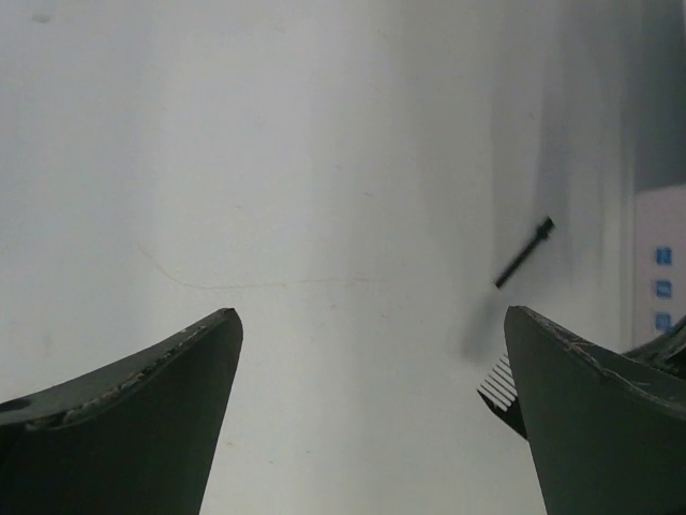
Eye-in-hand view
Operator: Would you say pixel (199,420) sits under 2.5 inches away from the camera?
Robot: no
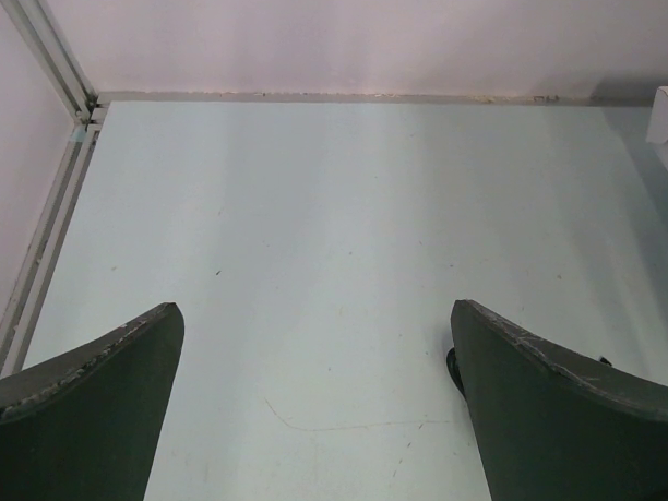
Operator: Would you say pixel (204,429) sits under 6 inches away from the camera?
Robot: no
